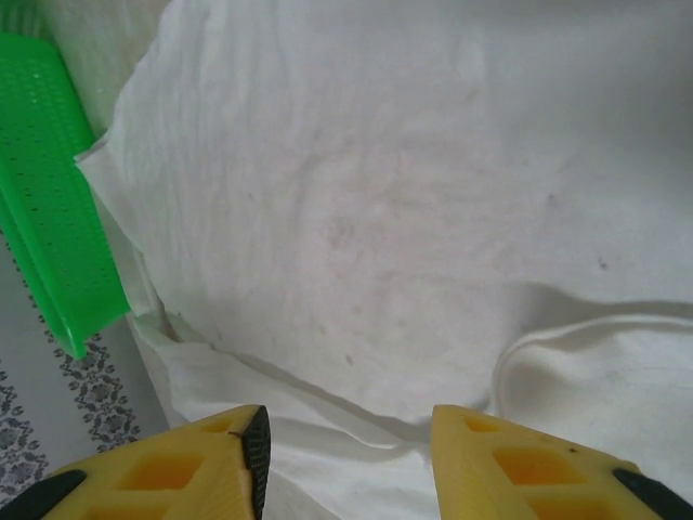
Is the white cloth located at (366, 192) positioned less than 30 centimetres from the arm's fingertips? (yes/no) yes
